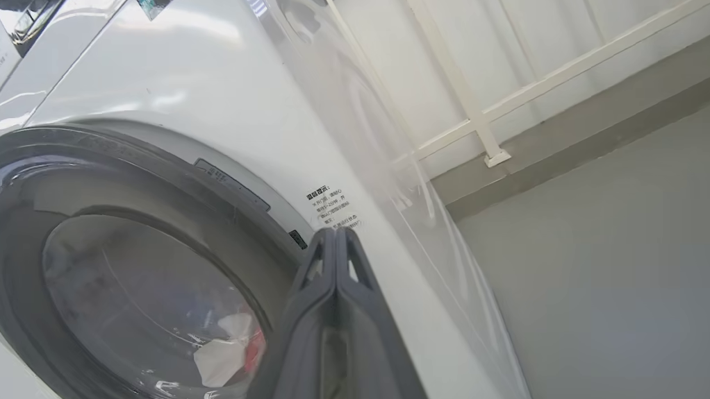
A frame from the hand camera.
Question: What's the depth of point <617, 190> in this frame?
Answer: 79.0 centimetres

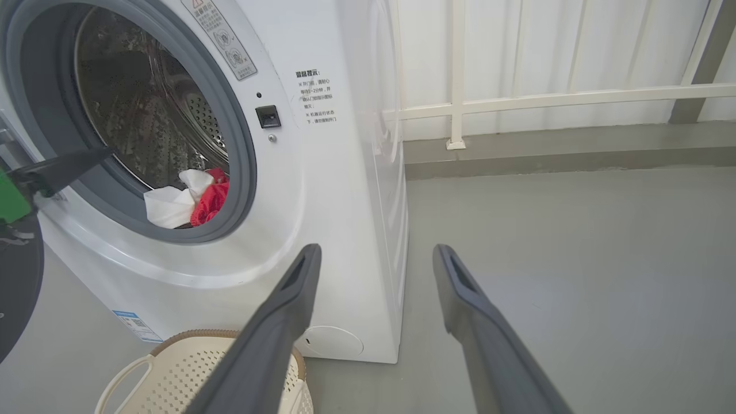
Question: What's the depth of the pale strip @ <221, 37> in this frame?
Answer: 24.5 centimetres

